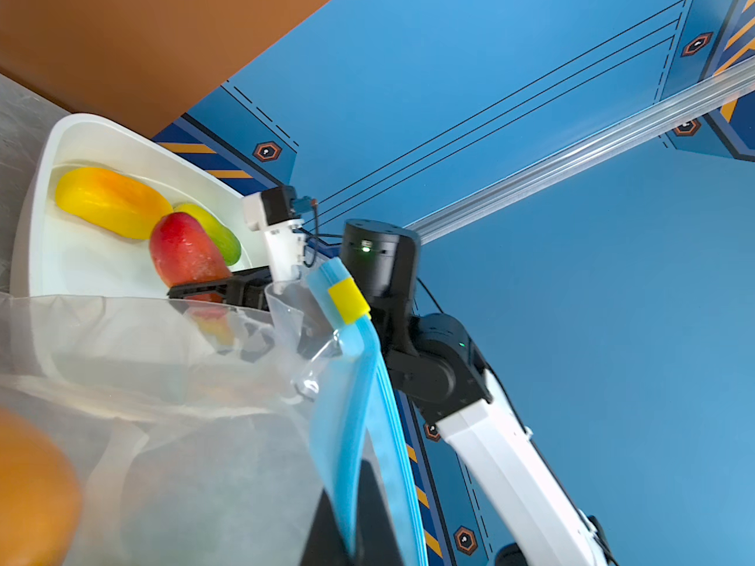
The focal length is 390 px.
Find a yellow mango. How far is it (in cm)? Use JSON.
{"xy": [102, 196], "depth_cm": 40.1}
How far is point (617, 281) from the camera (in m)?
0.77
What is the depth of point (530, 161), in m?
0.84
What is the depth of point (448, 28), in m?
0.52
